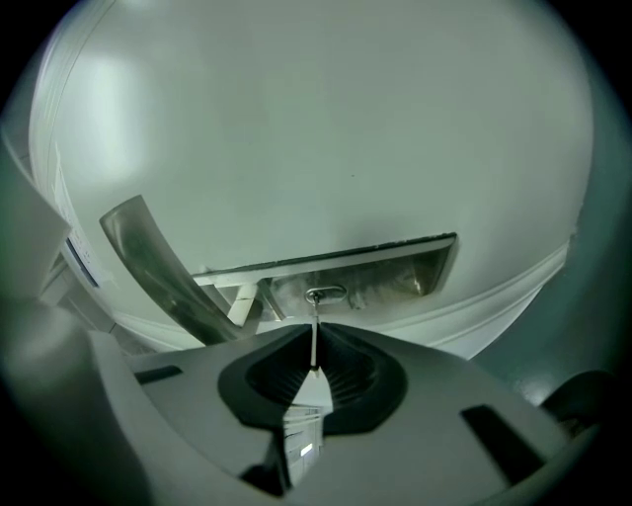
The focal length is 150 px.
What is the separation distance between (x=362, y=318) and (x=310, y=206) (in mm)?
142

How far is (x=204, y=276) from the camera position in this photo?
0.422 feet

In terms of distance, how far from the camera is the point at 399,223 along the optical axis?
0.331ft

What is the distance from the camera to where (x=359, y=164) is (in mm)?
81

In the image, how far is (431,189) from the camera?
86 mm

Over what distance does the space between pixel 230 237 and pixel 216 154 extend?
0.202 feet

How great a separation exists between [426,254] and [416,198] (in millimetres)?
47

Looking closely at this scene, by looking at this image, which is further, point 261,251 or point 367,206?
point 261,251

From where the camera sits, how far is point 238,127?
0.068 metres

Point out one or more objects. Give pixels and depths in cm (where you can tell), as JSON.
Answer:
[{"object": "lock plate", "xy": [395, 273], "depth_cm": 11.8}, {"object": "keyhole", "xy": [323, 294], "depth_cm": 13.7}, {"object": "handle", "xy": [159, 266]}, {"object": "thin silver key", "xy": [314, 332]}]

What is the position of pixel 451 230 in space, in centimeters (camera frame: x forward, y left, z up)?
(10.2, -11.4, 1.7)

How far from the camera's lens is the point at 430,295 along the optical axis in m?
0.146

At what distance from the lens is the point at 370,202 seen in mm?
93

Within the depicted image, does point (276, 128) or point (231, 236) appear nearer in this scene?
point (276, 128)

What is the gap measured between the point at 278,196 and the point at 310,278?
0.219 feet

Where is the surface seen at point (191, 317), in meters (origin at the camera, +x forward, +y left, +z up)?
(0.067, 0.073, -0.039)

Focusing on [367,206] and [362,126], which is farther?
[367,206]

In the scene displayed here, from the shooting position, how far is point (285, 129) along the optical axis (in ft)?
0.230
